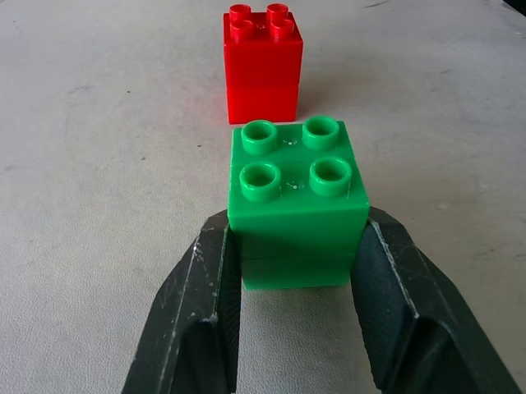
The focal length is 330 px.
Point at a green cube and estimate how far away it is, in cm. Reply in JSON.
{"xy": [298, 203], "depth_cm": 7.5}
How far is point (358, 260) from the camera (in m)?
0.087
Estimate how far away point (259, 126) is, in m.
0.092
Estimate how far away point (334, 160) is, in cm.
8.0
